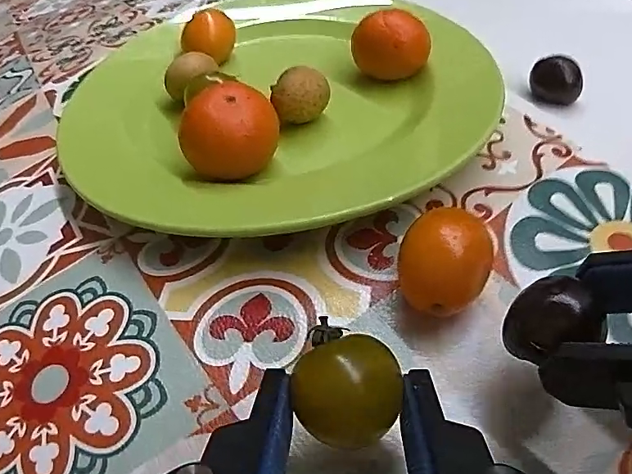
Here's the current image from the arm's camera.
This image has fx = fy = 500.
**Question:** Would the loose orange at pixel 446,261 be on the left or right hand side of a person looking over the camera's shoulder?
Options: right | left
**Answer:** right

**Question:** If a person looks straight into the lens, is the loose orange at pixel 446,261 on their right side relative to the plum?
Options: no | yes
**Answer:** yes

**Question:** Which side of the green tomato at pixel 348,390 is the inner side, facing the plum, in the image, right or left?
Options: left | right
**Answer:** right

**Question:** Scanning the photo from top to bottom, which of the plum or the green tomato at pixel 348,390 would you reach first?
Options: the plum | the green tomato
**Answer:** the plum

**Question:** Which side of the photo, top or bottom, should a crop start from so that the green tomato at pixel 348,390 disappears before the plum?
Options: top | bottom
**Answer:** bottom

